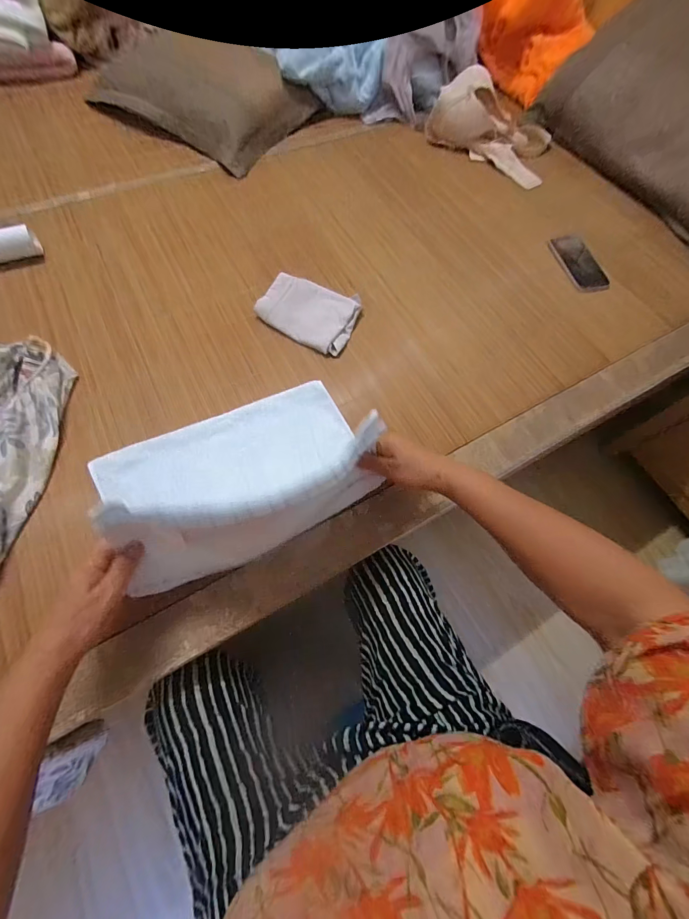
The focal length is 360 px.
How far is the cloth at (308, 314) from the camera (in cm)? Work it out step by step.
Edge pixels: (258, 299), (350, 339)
Actual size: about 17.1 cm
Size in pixels = sqrt((350 - 258)^2 + (339 - 299)^2) = 100 px
Distance = focal length * actual size / size in pixels = 360 * 17.1 / 100 = 61.6 cm
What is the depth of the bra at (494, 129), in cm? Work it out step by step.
Edge pixels: (438, 95), (548, 148)
Actual size: about 28.3 cm
Size in pixels = sqrt((548 - 438)^2 + (148 - 95)^2) = 122 px
Distance = focal length * actual size / size in pixels = 360 * 28.3 / 122 = 83.5 cm
